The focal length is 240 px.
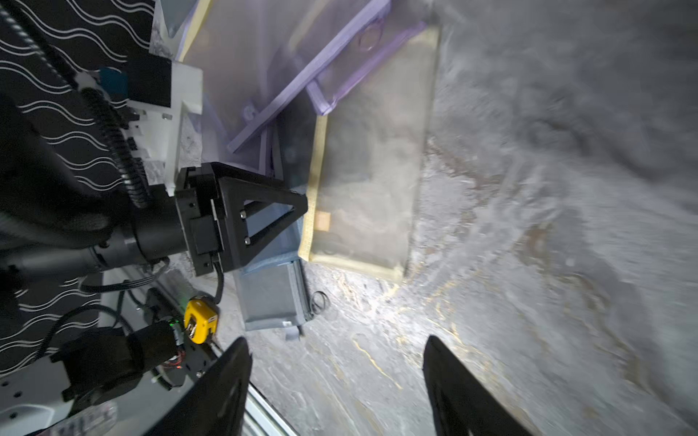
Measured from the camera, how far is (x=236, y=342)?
0.295ft

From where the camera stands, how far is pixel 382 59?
247 mm

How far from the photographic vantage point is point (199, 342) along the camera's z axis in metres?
0.39

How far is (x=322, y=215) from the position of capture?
0.28 metres

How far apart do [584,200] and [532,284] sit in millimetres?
70

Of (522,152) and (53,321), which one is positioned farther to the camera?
(53,321)

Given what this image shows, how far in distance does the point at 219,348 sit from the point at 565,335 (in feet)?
1.43

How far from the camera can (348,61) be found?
26.3cm

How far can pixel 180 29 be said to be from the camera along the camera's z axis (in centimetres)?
39.2

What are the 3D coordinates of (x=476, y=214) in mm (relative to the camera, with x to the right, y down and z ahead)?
(121, 0, 215)

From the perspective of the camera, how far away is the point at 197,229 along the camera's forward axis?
18.0 centimetres

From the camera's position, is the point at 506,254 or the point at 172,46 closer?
the point at 506,254

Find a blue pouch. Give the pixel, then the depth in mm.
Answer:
(270,298), 322 mm

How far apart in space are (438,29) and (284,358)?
0.39m

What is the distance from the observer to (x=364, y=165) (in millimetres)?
261

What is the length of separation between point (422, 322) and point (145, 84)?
295 mm

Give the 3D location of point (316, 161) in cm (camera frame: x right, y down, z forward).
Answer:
(-2.7, -5.8, 28.7)

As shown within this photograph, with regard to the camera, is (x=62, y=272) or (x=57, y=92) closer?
(x=62, y=272)
